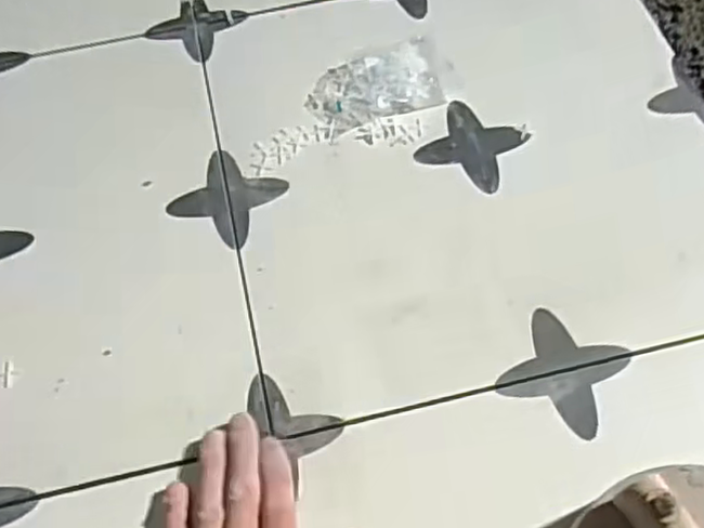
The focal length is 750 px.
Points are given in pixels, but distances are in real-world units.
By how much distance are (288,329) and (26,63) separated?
14.47 inches

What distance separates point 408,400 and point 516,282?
12.0 cm

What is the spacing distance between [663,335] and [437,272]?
0.532 feet

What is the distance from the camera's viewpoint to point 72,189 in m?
0.59

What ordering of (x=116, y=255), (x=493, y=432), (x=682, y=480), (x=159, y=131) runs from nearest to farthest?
(x=682, y=480) → (x=493, y=432) → (x=116, y=255) → (x=159, y=131)

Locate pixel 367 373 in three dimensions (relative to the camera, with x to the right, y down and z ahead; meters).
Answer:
(0.011, 0.076, 0.514)

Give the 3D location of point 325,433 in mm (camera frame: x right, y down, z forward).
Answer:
(-17, 111, 491)

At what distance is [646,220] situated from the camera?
55.2cm

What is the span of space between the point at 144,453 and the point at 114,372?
0.06m

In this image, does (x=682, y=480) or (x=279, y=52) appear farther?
(x=279, y=52)

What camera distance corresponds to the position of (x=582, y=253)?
54.6 centimetres

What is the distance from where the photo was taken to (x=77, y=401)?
50.7 centimetres

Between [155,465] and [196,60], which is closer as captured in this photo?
[155,465]

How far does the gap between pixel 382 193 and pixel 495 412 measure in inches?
7.68

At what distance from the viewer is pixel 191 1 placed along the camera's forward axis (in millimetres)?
702

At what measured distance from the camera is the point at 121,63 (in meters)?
0.67

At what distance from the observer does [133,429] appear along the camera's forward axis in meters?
0.50

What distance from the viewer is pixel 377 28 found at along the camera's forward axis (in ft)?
2.21

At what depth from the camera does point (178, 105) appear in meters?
0.64

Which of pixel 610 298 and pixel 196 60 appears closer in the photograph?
pixel 610 298

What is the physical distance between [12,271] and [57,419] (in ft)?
0.42

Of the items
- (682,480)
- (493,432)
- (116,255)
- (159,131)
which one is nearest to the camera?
(682,480)

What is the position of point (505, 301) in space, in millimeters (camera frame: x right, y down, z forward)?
(110, 27, 537)
